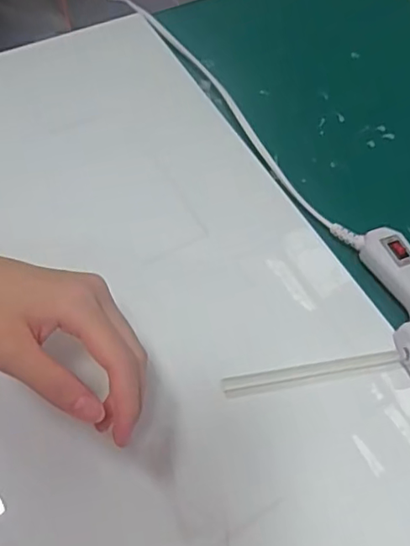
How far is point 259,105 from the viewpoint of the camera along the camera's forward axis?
485 mm

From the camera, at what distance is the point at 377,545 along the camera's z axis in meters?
0.316

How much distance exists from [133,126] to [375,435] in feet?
1.044

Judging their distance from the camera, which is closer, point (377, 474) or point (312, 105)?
point (377, 474)

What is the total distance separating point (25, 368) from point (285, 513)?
165 millimetres

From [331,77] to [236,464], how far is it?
35.0cm

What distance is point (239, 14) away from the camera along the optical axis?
20.18 inches

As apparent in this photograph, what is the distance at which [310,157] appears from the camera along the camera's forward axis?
464mm

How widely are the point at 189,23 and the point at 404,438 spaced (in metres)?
0.386

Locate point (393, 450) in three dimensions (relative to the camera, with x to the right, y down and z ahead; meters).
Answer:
(0.111, 0.104, 0.339)

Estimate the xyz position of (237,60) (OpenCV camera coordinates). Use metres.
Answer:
(0.028, -0.184, 0.492)

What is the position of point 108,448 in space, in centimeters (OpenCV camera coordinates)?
(-5.4, 9.9, 33.1)

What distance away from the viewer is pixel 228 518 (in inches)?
12.56

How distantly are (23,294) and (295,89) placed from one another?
1.078 ft

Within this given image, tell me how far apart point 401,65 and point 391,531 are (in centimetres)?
40.1

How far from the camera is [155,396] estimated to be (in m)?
0.344

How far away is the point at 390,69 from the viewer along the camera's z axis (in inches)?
20.52

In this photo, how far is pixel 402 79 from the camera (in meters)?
0.518

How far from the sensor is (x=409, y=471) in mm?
333
